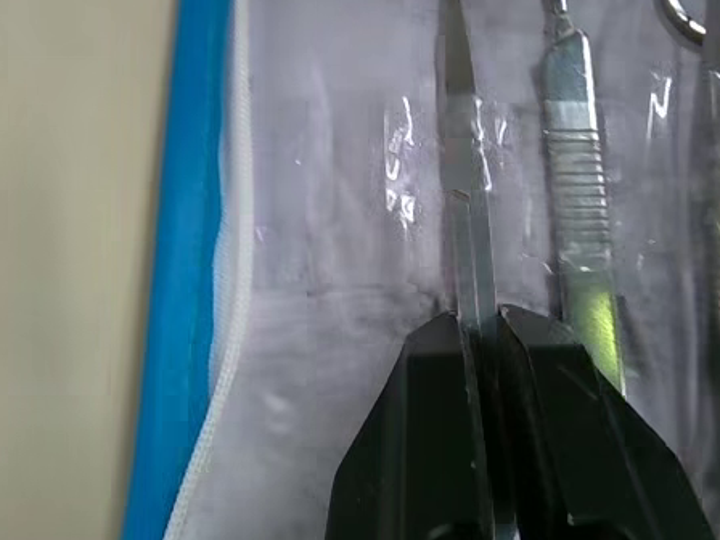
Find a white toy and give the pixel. No white toy in this image
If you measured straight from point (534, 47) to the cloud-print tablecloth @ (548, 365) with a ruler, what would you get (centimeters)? Not visible
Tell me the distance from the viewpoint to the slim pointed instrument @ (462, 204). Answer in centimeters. 10.7 centimetres
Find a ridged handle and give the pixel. (572, 187)
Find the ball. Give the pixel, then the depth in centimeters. No ball visible
